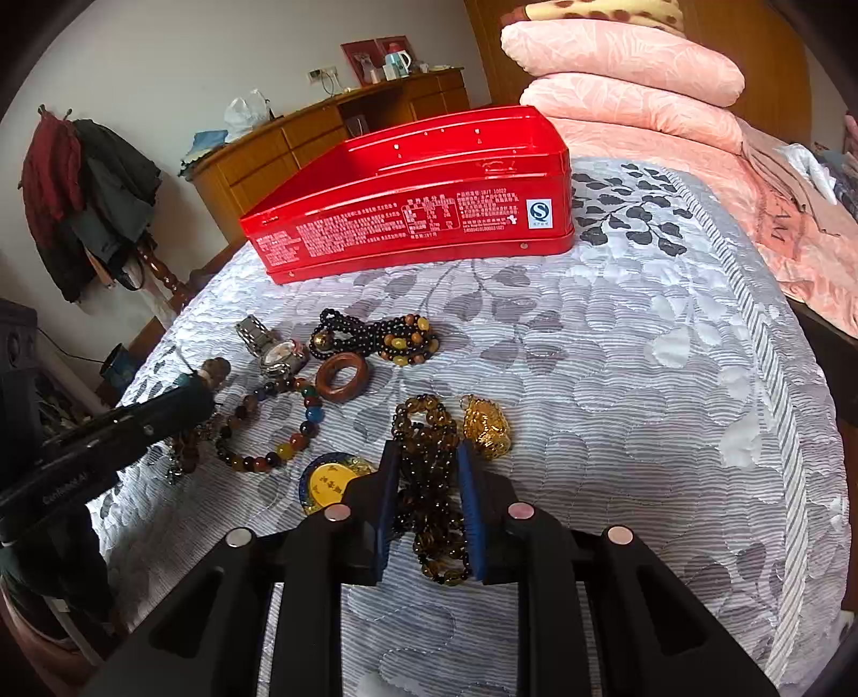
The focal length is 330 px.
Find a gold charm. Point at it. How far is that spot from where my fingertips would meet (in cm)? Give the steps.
Where the fingertips would meet: pixel (431, 456), depth ~ 12.9 cm
Gold charm: pixel (486, 427), depth ~ 12.3 cm
Ahead = object depth - fingertip depth = 12.3 - 12.9 = -0.6 cm
Right of the fingertips ~ 2.1 cm
Down from the fingertips ~ -1.3 cm
Straight-line distance = sqrt(ahead**2 + right**2 + down**2) = sqrt((-0.6)**2 + 2.1**2 + (-1.3)**2) = 2.5 cm
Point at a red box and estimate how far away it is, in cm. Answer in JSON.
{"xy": [408, 215], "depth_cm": 19.0}
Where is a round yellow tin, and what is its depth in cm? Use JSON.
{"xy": [327, 480], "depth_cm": 12.6}
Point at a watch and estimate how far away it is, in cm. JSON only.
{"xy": [276, 349], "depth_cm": 19.2}
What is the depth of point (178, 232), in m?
1.325
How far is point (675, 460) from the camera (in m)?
0.097
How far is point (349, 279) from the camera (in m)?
0.233
